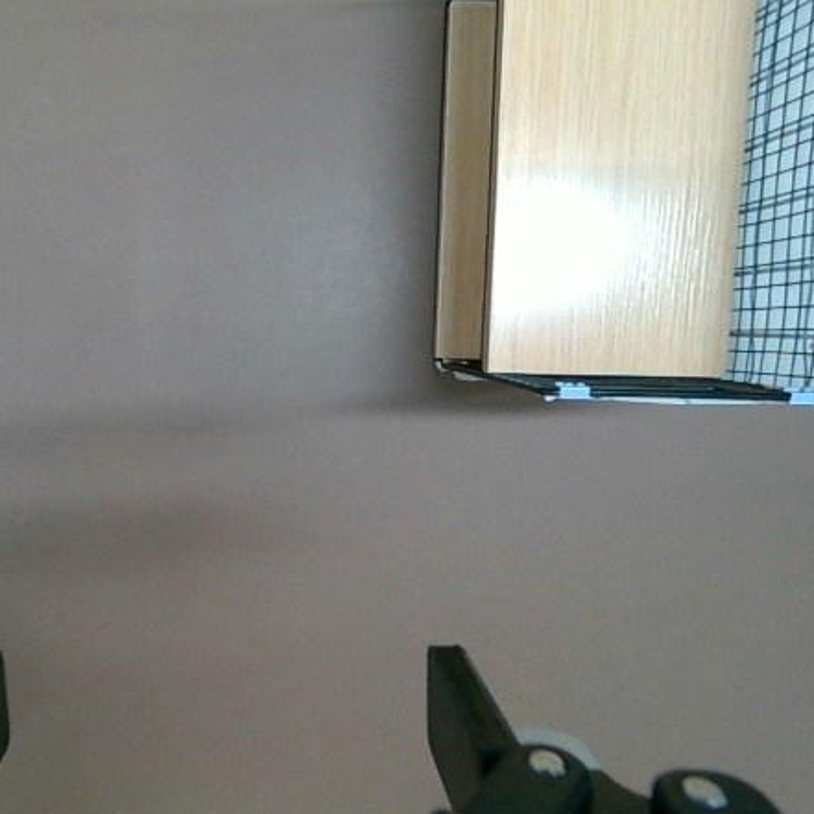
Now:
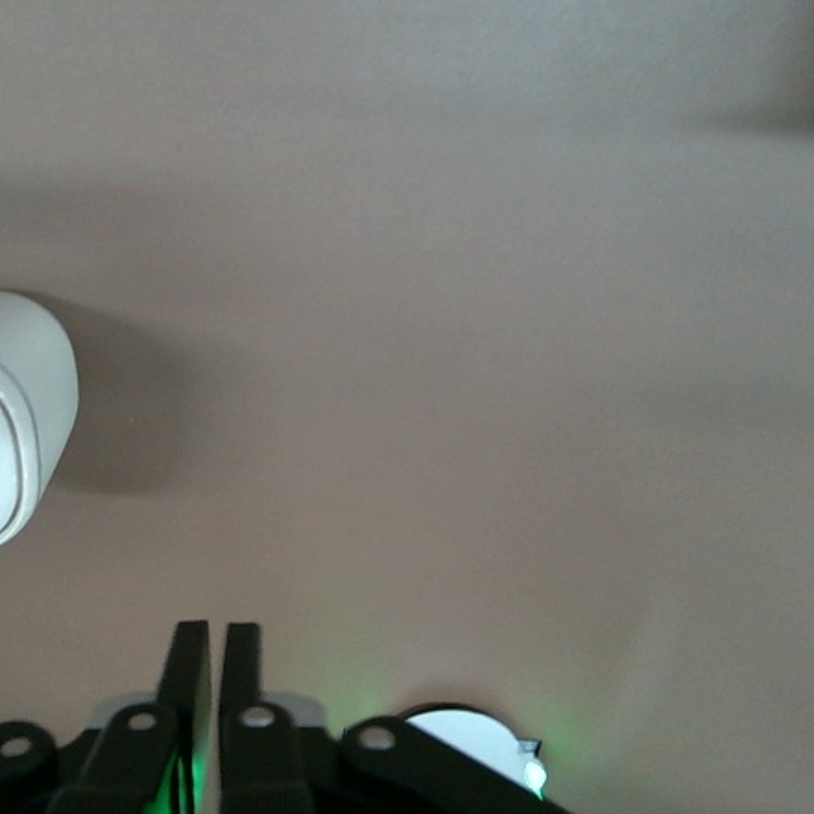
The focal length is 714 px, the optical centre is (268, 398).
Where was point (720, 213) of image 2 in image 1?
[362, 471]
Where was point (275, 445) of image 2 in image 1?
[56, 687]
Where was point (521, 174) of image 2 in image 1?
[204, 459]
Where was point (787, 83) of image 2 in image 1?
[378, 380]
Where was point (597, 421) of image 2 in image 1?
[315, 644]
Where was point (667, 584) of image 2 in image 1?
[425, 790]
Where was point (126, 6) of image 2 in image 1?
out of view
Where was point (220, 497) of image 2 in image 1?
[17, 737]
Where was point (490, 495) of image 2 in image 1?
[243, 717]
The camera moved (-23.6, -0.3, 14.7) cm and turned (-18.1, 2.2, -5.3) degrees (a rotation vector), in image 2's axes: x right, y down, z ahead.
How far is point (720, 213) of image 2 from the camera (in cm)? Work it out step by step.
In image 1: (362, 471)
Lens distortion: small
Without the rotation = (362, 471) rotated by (18.1, -2.2, 5.3) degrees = (339, 251)
Disparity in x = 339 - 720 = -381 px
Pixels from centre = 339 - 268 = 71 px
Depth = (focal length × move right - pixels from centre × move ahead) / disparity = (714 × (-23.6) - 71 × 14.7) / (-381) = (-16850.4 - 1043.7) / (-381) = -17894.1 / (-381) = 47.0 cm
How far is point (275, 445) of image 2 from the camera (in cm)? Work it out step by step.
In image 1: (56, 687)
Lens distortion: small
Without the rotation = (56, 687) rotated by (18.1, -2.2, 5.3) degrees = (27, 429)
Disparity in x = 27 - 275 = -248 px
Pixels from centre = 27 - 268 = -241 px
Depth = (focal length × move right - pixels from centre × move ahead) / disparity = (714 × (-23.6) - (-241) × 14.7) / (-248) = (-16850.4 - (-3542.7)) / (-248) = -13307.7 / (-248) = 53.7 cm
